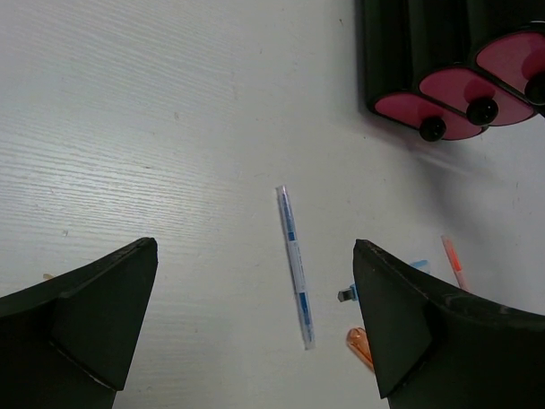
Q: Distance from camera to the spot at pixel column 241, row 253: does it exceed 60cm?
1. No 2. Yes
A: 1. No
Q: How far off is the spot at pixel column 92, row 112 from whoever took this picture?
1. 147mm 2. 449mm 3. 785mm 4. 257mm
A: 4. 257mm
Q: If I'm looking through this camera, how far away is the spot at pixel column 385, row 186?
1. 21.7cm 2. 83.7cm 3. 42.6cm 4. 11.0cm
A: 3. 42.6cm
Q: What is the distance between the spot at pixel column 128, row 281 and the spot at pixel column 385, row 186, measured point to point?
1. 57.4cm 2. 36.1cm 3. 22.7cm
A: 2. 36.1cm
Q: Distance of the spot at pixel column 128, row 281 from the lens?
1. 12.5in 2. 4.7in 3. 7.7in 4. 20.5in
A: 2. 4.7in
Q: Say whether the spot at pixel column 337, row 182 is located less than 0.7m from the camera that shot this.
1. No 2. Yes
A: 2. Yes
